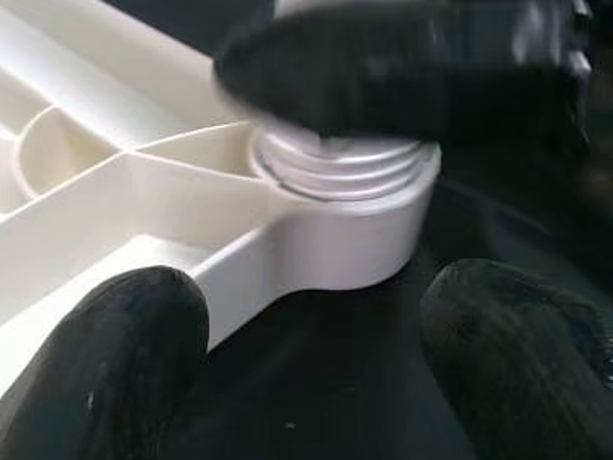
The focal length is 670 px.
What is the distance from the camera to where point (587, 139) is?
0.110 metres

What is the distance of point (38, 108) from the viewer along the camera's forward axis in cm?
19.2

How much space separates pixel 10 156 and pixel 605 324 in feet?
0.453

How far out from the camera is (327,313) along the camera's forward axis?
17.3 cm

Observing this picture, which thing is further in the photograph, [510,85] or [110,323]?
[510,85]

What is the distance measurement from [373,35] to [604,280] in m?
0.117

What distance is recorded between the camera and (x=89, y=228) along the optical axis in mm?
148

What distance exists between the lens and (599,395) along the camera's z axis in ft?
0.207

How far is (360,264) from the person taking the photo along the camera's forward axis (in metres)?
0.148

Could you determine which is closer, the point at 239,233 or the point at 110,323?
the point at 110,323

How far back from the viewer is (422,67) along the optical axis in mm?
107

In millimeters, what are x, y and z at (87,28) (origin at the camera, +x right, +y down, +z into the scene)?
(-75, -69, 224)

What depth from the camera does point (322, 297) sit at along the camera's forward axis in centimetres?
17.7

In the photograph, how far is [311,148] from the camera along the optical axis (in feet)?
0.414

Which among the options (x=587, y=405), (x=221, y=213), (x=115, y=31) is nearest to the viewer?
(x=587, y=405)

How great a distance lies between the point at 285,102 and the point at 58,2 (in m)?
0.149

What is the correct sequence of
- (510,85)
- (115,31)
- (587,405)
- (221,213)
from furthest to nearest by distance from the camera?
(115,31) → (221,213) → (510,85) → (587,405)

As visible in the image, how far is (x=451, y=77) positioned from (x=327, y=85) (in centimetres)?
2.1

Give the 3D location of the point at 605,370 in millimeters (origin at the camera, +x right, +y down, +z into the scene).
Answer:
(28, 14, 65)

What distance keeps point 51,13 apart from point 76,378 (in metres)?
0.209

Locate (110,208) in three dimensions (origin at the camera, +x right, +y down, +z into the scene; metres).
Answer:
(-0.045, -0.005, 0.150)

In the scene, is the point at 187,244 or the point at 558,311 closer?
the point at 558,311

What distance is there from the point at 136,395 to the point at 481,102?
0.236ft
